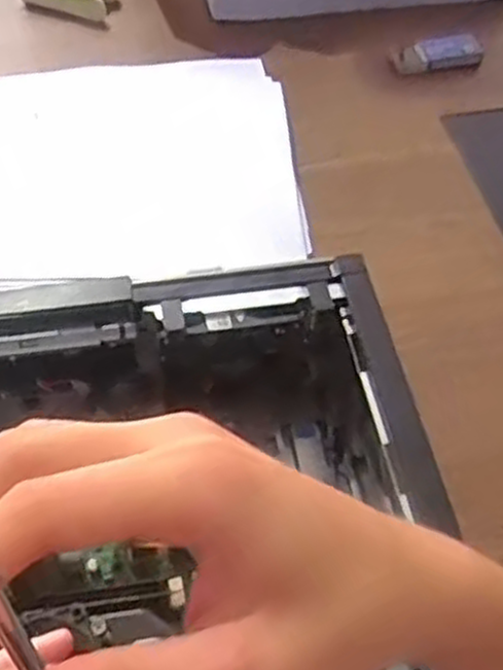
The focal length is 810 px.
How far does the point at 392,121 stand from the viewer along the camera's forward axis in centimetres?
68.4

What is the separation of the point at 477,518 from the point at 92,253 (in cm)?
31.9

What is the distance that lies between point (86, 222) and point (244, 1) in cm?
28.8

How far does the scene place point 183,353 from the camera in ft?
1.548

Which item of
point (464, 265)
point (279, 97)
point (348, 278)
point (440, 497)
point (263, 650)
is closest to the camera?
point (263, 650)

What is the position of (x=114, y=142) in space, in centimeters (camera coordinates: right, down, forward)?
(-11.2, -15.7, 65.5)

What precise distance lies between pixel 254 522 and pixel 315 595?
2.3cm

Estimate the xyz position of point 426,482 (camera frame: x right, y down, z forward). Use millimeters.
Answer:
(81, 69, 390)

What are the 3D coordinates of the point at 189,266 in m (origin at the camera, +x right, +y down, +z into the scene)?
(-0.045, -0.050, 0.585)

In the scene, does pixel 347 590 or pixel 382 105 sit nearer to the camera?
pixel 347 590

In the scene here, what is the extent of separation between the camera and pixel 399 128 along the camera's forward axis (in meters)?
0.678

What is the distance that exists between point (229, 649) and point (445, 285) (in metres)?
0.421

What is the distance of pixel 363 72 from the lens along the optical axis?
0.725 metres

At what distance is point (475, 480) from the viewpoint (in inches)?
20.08

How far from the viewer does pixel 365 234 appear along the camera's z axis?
0.613 meters

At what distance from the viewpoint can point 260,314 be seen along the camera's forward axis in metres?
0.446

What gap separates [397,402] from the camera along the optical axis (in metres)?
0.408

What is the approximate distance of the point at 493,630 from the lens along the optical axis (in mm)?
241

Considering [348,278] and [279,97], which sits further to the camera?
[279,97]

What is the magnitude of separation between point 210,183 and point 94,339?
0.728ft

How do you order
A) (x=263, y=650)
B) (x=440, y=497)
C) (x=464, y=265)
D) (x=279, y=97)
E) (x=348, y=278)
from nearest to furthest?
(x=263, y=650) → (x=440, y=497) → (x=348, y=278) → (x=464, y=265) → (x=279, y=97)

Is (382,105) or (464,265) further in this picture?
(382,105)

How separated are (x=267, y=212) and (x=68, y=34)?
1.026ft
